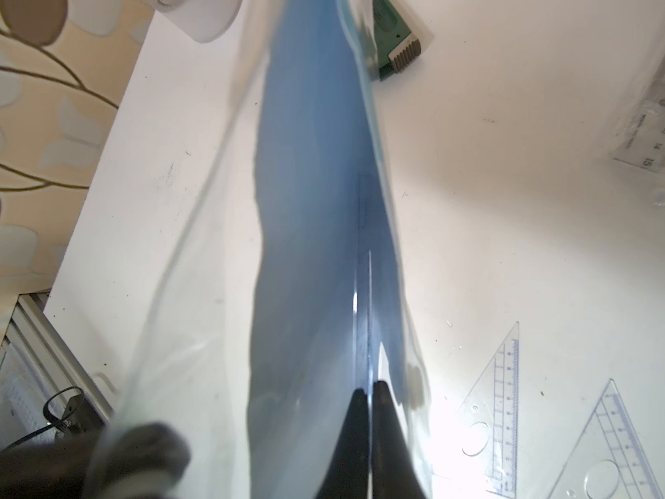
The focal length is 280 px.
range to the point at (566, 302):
7 in
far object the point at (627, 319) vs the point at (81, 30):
The point at (81, 30)
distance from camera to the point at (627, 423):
6 in
